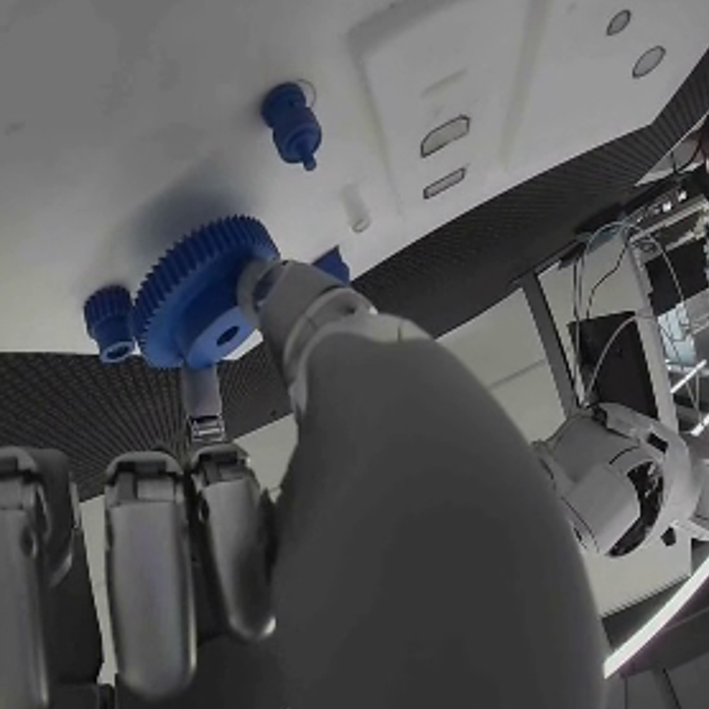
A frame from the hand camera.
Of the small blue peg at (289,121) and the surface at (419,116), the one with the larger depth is the surface at (419,116).
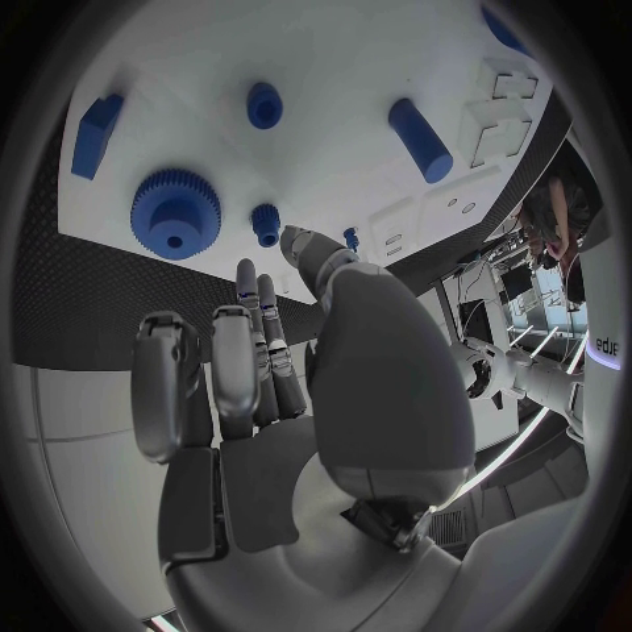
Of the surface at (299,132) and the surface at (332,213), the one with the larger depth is the surface at (332,213).
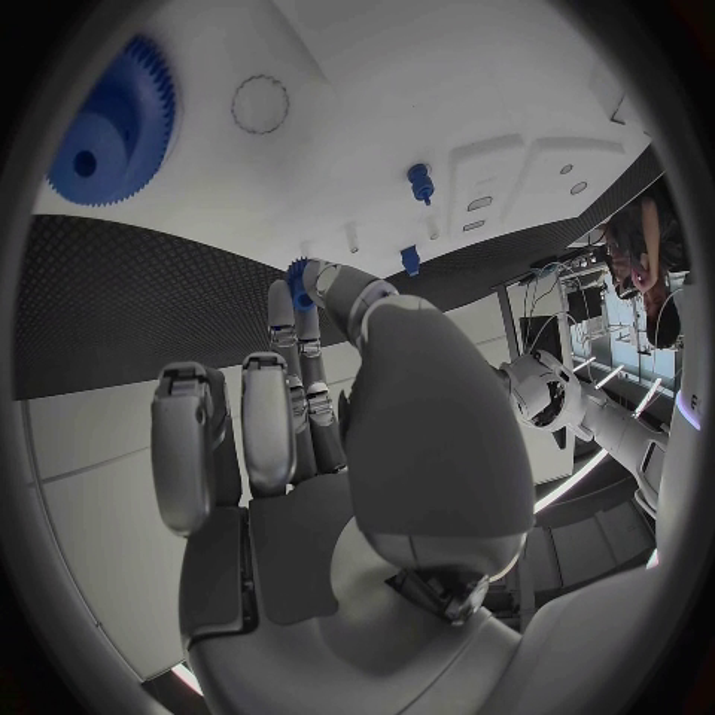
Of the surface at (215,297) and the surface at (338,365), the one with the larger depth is the surface at (338,365).
